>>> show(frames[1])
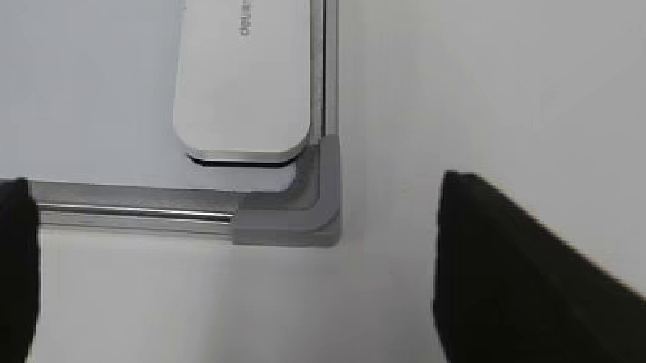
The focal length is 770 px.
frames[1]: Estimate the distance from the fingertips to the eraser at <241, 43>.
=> 24.3 centimetres
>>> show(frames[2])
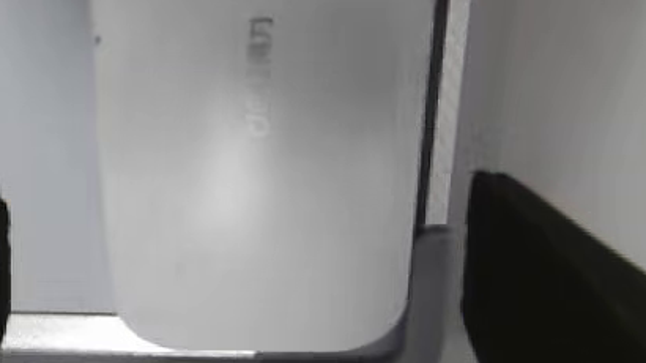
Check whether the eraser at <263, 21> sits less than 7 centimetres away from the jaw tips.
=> yes
